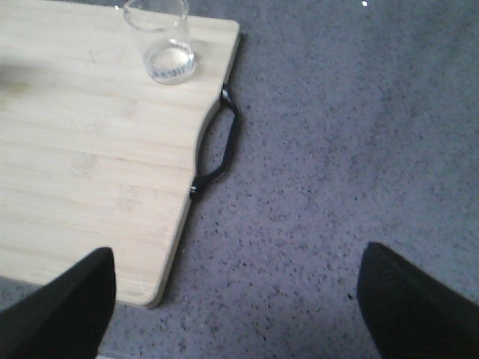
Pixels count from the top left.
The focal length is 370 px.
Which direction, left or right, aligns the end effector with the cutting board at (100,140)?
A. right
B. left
B. left
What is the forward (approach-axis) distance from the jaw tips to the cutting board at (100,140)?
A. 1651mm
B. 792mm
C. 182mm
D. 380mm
C. 182mm
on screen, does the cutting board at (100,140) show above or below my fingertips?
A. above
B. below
A. above
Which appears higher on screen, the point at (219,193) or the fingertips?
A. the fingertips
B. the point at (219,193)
B. the point at (219,193)
